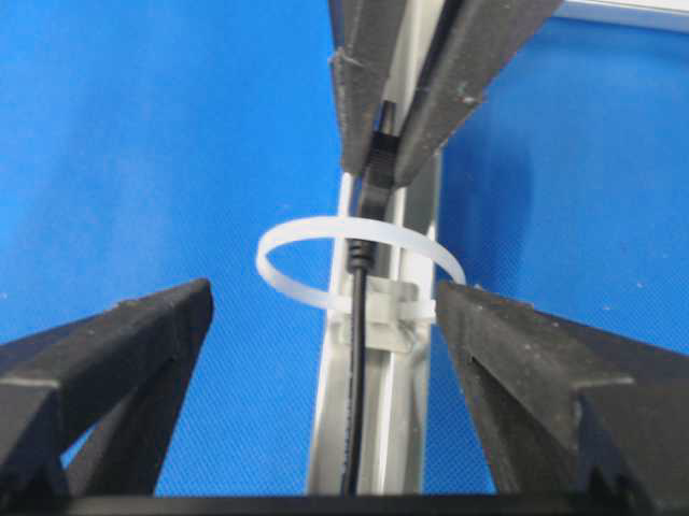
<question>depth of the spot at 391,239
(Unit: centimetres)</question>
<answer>The depth is 14.3cm.</answer>
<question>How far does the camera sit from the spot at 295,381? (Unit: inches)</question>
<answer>That's 8.2in.</answer>
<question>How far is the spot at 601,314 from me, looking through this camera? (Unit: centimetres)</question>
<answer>21.8cm from the camera.</answer>
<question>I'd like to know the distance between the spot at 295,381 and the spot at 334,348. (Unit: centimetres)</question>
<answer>About 3.3cm.</answer>
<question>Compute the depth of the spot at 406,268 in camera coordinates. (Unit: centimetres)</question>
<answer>The depth is 18.6cm.</answer>
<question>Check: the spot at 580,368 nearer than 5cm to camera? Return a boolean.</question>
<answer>False</answer>
